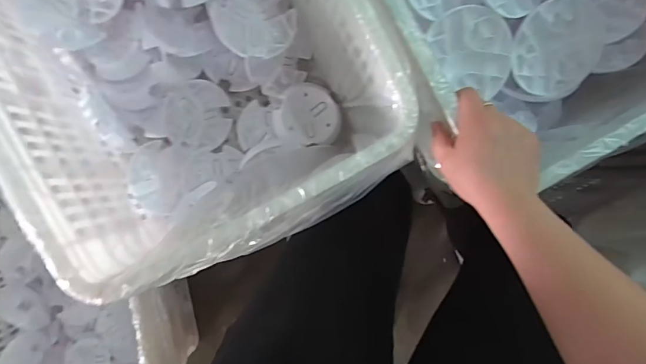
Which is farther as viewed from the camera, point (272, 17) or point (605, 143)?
point (272, 17)

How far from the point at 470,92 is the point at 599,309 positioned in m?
0.214

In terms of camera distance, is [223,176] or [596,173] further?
[596,173]

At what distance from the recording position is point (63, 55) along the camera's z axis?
0.566 metres

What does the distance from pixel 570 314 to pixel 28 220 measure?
0.450 metres

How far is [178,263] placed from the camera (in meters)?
0.384

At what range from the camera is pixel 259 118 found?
2.194ft

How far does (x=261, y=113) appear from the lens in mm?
669

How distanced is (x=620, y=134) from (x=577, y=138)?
1.79 inches

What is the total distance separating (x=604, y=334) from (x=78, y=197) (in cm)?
48.9

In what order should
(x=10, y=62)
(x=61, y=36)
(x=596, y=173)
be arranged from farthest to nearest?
(x=596, y=173), (x=61, y=36), (x=10, y=62)

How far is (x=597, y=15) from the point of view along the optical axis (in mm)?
483

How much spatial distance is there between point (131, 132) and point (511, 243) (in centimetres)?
53.6

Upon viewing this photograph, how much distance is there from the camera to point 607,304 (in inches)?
11.39

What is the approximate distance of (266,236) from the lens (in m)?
0.453

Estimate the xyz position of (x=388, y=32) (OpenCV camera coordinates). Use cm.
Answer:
(6.0, -13.7, 40.0)

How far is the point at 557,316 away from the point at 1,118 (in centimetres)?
50.7

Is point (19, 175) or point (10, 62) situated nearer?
point (19, 175)

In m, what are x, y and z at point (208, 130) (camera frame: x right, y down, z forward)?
(-0.177, -0.079, 0.664)

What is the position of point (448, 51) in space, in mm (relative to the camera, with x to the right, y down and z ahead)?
(137, -143, 477)

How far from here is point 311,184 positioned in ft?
1.294

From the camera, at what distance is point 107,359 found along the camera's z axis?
83.9cm

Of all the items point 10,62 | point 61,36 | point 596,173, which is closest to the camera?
point 10,62
